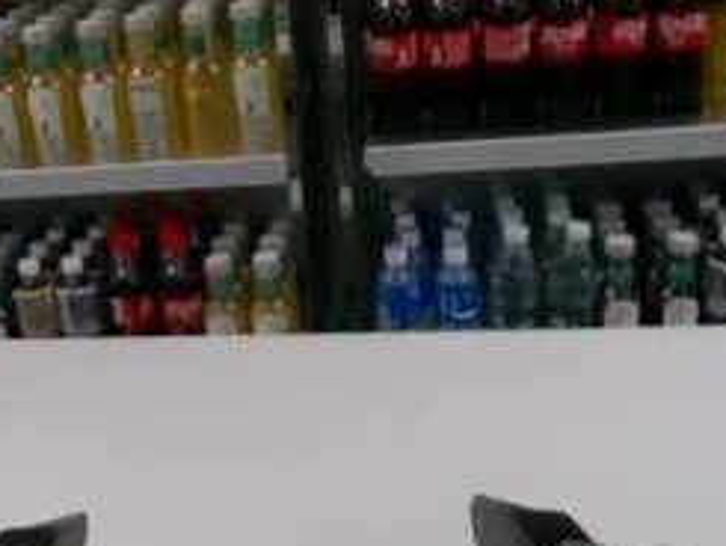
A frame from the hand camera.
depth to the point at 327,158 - 1.26 metres.
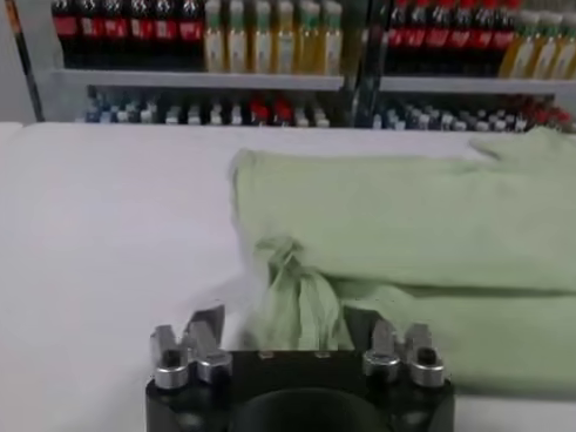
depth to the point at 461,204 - 0.42 metres.
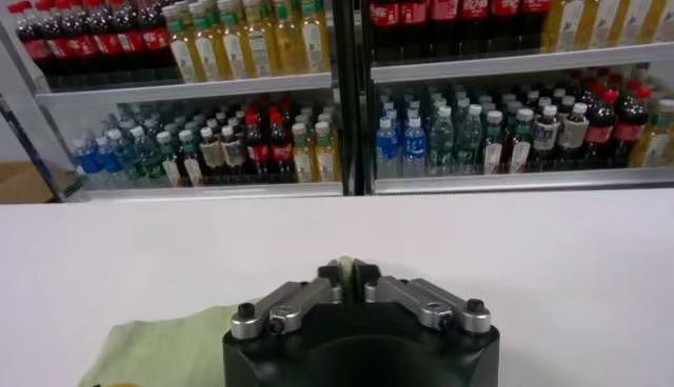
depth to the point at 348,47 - 0.80 metres.
